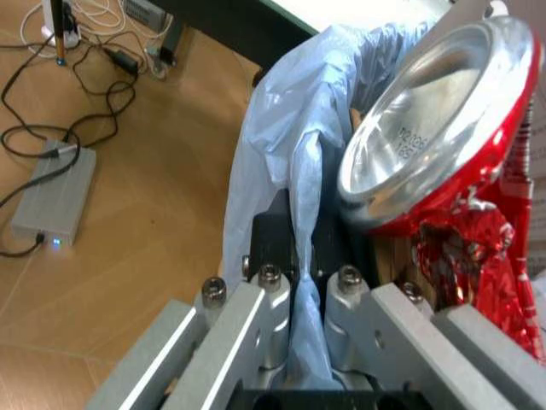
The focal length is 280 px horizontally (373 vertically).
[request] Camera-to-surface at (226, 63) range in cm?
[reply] 157 cm
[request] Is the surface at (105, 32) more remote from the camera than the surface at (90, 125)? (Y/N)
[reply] Y
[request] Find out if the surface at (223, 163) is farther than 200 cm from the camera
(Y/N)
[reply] N
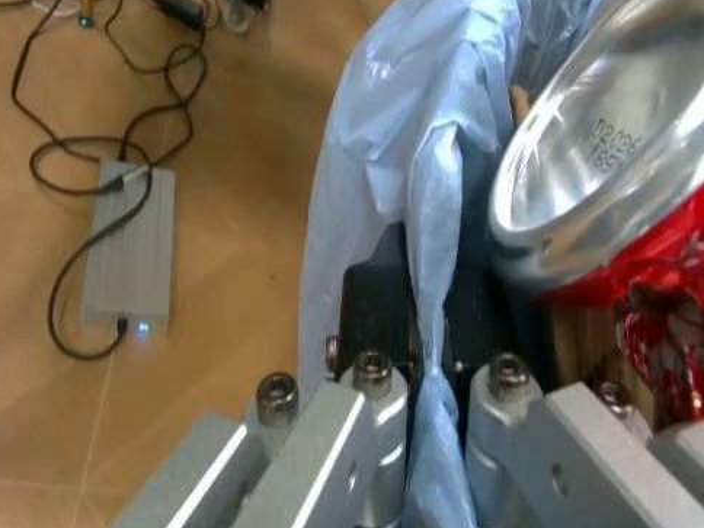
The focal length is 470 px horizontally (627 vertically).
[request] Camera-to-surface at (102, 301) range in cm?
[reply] 81 cm
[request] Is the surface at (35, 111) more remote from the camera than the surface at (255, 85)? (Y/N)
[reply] N
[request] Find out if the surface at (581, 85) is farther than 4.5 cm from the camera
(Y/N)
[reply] Y
